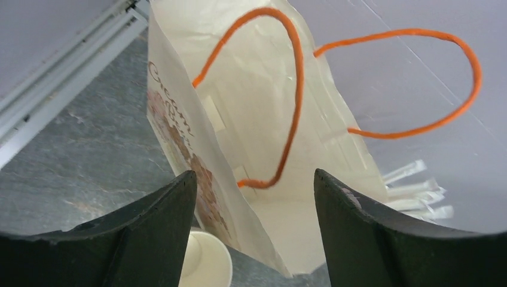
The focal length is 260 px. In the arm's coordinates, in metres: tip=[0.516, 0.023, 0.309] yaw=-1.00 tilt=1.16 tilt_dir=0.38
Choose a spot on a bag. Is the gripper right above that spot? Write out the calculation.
Bag: pixel (222, 122)
Where the gripper would land: (228, 183)
Gap right in the image ≈ 0.055 m (measured parallel to the ground, though from here the point appears left of the landing spot)
Gap up in the image ≈ 0.123 m
Image right, in the arm's axes = (cos(yaw), sin(yaw)) = (cos(-1.00), sin(-1.00)) = (0.540, -0.841)
Image up, in the arm's axes = (-sin(yaw), cos(yaw)) = (0.841, 0.540)
Move = gap right × image right + gap up × image up = 0.055 × (0.540, -0.841) + 0.123 × (0.841, 0.540) = (0.133, 0.020) m
Goal = tip + move = (0.516, 0.023) + (0.133, 0.020) = (0.649, 0.043) m
Length of the move = √(0.133² + 0.020²) = 0.134 m
Lined up (within 0.02 m)? 0.134 ≥ 0.02, so no
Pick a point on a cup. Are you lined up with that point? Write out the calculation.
Cup: pixel (206, 270)
Where the gripper would land: (228, 183)
Gap right in the image ≈ 0.010 m (measured parallel to the ground, though from here the point appears left of the landing spot)
Gap up in the image ≈ -0.082 m
Image right, in the arm's axes = (cos(yaw), sin(yaw)) = (cos(-1.00), sin(-1.00)) = (0.540, -0.841)
Image up, in the arm's axes = (-sin(yaw), cos(yaw)) = (0.841, 0.540)
Move = gap right × image right + gap up × image up = 0.010 × (0.540, -0.841) + (-0.082) × (0.841, 0.540) = (-0.064, -0.053) m
Goal = tip + move = (0.516, 0.023) + (-0.064, -0.053) = (0.452, -0.030) m
Length of the move = √((-0.064)² + (-0.053)²) = 0.083 m
Lined up (within 0.02 m)? 0.083 ≥ 0.02, so no
